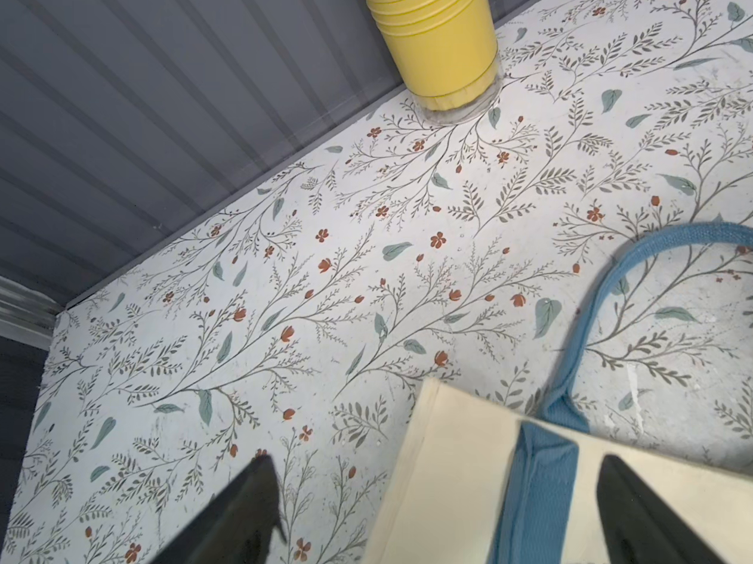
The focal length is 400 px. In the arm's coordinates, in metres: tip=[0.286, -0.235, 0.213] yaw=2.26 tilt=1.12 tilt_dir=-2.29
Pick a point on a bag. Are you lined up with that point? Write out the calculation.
Bag: pixel (468, 527)
Where the gripper would land if lowered vertically: (525, 519)
Error right in the image: about -0.030 m
Error up in the image: about -0.004 m
Image right, in the arm's axes = (cos(yaw), sin(yaw)) = (cos(2.26), sin(2.26)) = (-0.636, 0.772)
Image up, in the arm's axes = (-sin(yaw), cos(yaw)) = (-0.772, -0.636)
Move = error right * image right + error up * image up = -0.030 * (-0.636, 0.772) + (-0.004) * (-0.772, -0.636) = (0.022, -0.021) m
New position = tip + move = (0.286, -0.235) + (0.022, -0.021) = (0.308, -0.256) m
Length of the move = sqrt(0.022^2 + (-0.021)^2) = 0.030 m
Lined up (within 0.02 m)? 0.030 >= 0.02, so no
